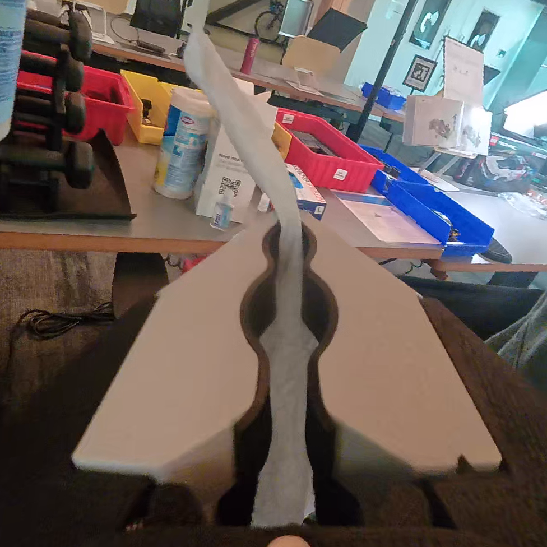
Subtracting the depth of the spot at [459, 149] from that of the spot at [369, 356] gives -180.8 cm.
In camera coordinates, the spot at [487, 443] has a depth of 6.7 cm.
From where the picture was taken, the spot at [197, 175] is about 96.2 cm away.
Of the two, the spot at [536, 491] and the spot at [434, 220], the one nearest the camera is the spot at [536, 491].
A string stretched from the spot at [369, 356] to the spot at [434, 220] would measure 126.7 cm.
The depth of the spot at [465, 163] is 209.1 cm.
